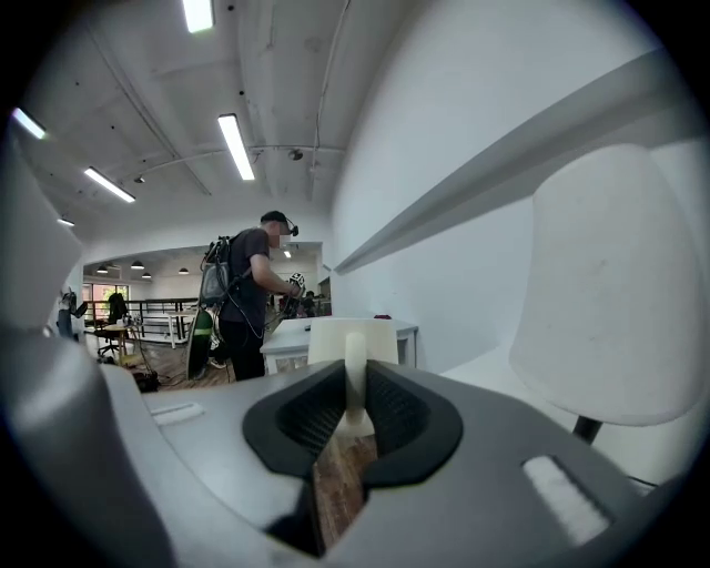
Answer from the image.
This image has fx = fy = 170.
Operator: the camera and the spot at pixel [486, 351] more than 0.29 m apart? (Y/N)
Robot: Y
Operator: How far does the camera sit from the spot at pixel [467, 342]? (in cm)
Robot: 69.7
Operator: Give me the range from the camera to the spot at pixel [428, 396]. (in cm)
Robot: 6.6
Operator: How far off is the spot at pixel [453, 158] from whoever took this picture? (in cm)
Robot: 53.7
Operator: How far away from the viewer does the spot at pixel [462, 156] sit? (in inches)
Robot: 19.5
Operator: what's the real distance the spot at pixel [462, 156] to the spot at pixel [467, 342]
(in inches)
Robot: 31.9
